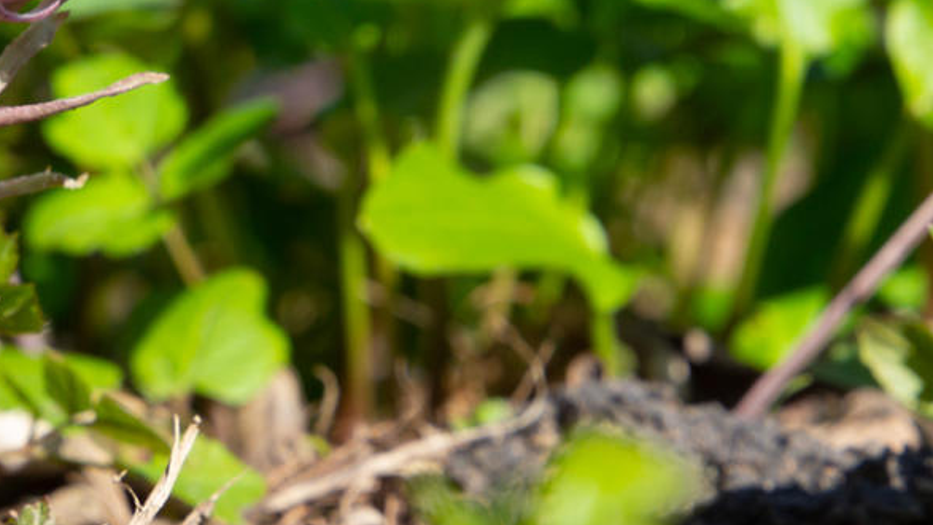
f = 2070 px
What's the minimum gripper opening that fits around the green stem at pixel 771,167?
=> 0.4 cm.
